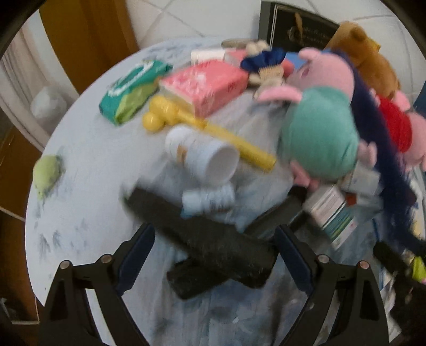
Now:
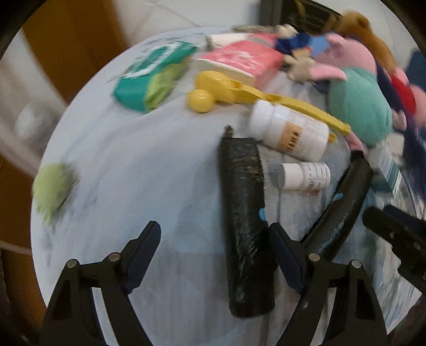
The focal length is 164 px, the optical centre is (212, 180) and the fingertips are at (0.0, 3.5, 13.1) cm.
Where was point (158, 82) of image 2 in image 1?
[126, 102]
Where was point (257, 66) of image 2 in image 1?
[201, 91]
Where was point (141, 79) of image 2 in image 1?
[114, 99]
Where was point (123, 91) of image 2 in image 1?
[104, 106]
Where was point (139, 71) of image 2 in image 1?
[116, 90]
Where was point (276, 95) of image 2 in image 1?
[206, 121]
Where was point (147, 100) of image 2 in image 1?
[117, 117]
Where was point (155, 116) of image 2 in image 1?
[119, 132]
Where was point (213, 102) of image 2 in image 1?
[162, 123]
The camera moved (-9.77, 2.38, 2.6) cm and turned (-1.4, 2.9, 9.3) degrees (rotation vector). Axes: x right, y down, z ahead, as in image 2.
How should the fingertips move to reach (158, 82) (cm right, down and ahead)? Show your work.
Same point in image 1: (126, 102)
Lens distortion: too large to triangulate
Depth ≈ 18.2 cm
Right of the camera ≈ -7.2 cm
Down from the camera ≈ -13.2 cm
From the fingertips = (right, down, depth) - fingertips = (-7.2, -13.2, 18.2) - (0.0, 3.5, 13.1) = (-7.2, -16.7, 5.1) cm
Between the fingers? no
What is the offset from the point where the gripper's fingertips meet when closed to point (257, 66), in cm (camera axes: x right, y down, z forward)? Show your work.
Same point in image 1: (201, 91)
Lens distortion: too large to triangulate
Depth ≈ 16.4 cm
Right of the camera ≈ 5.7 cm
Down from the camera ≈ -14.4 cm
From the fingertips = (right, down, depth) - fingertips = (5.7, -14.4, 16.4) - (0.0, 3.5, 13.1) = (5.7, -17.9, 3.3) cm
Between the fingers? no
